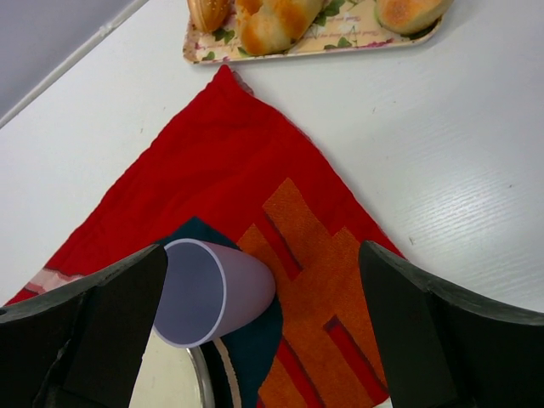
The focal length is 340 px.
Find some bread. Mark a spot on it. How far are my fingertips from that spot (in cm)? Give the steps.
Where the fingertips would meet: pixel (261, 250), depth ≈ 14.9 cm
Bread: pixel (405, 17), depth ≈ 28.0 cm
Ahead = object depth - fingertip depth = 28.0 - 14.9 = 13.1 cm
Right of the fingertips ≈ 11.6 cm
Down from the fingertips ≈ -17.8 cm
Total distance = sqrt(ahead^2 + right^2 + down^2) = sqrt(13.1^2 + 11.6^2 + (-17.8)^2) = 25.0 cm
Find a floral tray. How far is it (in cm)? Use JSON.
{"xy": [346, 25], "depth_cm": 33.6}
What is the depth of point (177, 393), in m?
0.344
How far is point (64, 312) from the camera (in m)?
0.077
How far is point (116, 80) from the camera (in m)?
0.491
